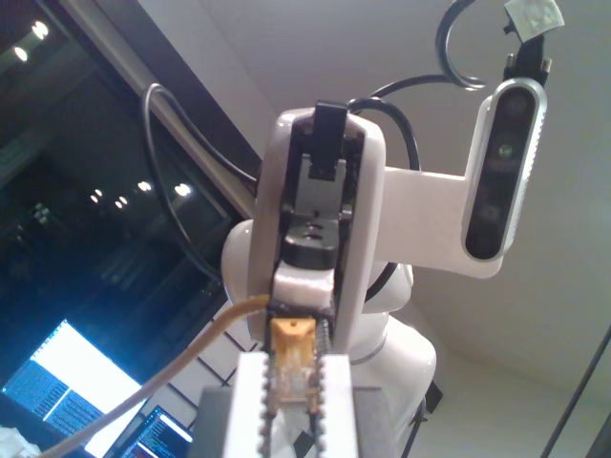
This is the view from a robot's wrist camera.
> how far away is pixel 224,92 from the camera in this shot
Roughly is fine.
It's roughly 2.6 m from the lens.
> Could you check if pixel 358,91 is closer to the camera than 5 m? Yes or no?
Yes
> quick q: pixel 438,142 under 1 m from the cam? Yes or no?
No
> I want to know how far pixel 73,383 is from the camera. Roughly is fine.
Roughly 1.9 m from the viewpoint.
> Work out how far pixel 116,38 is from the camera's viewpoint. Roughly is fine.
Pixel 116,38 sits about 2.6 m away.
> Is pixel 31,197 less than 4.4 m out from the lens? Yes or no?
Yes
> What is the depth value of pixel 550,399? Roughly is fine.
It's roughly 3.1 m from the lens.
> how far apart pixel 224,92 and pixel 116,38
Roughly is fine.
Looks like 0.5 m.
